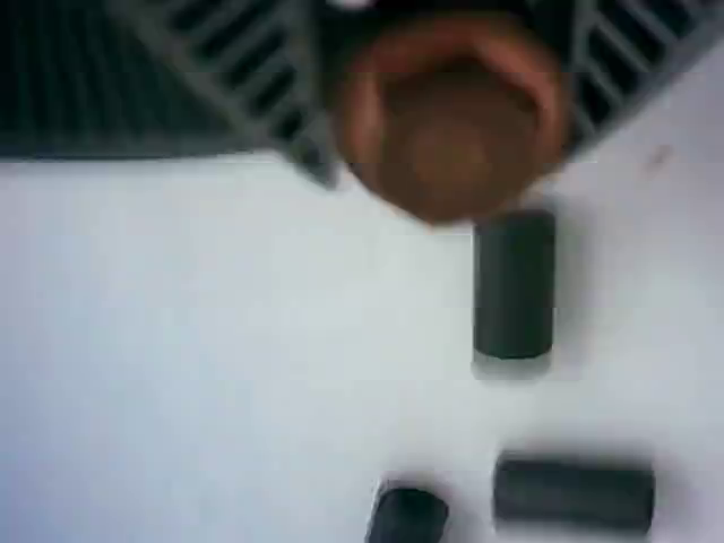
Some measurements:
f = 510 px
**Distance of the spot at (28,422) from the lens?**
7.8in

